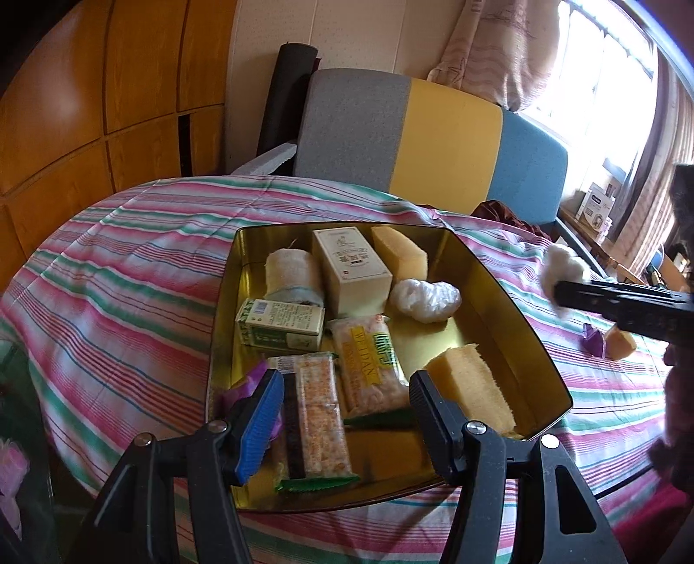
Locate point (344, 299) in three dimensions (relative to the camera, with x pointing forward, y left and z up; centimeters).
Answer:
(23.9, 0.1, 0.3)

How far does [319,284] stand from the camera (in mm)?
249

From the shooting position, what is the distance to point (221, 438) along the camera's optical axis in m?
0.07

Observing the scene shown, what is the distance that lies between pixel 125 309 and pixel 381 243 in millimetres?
306

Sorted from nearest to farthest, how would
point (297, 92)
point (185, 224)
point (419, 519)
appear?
point (419, 519), point (185, 224), point (297, 92)

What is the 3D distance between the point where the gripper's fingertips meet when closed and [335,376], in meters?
0.06

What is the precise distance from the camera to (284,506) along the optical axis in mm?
135

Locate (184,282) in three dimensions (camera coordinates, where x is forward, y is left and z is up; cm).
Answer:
(27.5, 19.0, 2.4)

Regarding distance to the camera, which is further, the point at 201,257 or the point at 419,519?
the point at 201,257

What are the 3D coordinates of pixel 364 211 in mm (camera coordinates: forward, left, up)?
(449, -34, 160)

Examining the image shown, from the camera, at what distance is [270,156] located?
73.5 centimetres

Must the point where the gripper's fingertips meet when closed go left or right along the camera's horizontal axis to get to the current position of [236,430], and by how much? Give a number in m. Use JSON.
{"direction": "left", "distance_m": 0.034}

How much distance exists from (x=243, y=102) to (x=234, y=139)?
21.3 cm

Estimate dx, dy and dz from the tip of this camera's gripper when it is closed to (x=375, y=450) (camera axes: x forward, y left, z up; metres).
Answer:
(0.043, -0.023, -0.074)

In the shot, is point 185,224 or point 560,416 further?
point 185,224

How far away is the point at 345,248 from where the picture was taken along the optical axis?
0.870 ft

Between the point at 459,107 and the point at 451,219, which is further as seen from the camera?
the point at 459,107

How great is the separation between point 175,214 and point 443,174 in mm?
875

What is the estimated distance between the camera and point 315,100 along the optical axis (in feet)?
2.58

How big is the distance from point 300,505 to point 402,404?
0.10 m

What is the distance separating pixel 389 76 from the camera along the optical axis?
708mm

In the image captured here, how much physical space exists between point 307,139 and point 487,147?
2.246 feet

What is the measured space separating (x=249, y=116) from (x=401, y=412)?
142.4 cm

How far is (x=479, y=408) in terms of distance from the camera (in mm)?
144

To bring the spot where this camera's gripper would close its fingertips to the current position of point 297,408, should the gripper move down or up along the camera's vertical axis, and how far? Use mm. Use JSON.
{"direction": "down", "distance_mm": 36}

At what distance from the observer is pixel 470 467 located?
60 mm

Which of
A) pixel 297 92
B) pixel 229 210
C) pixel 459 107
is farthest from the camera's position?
pixel 297 92
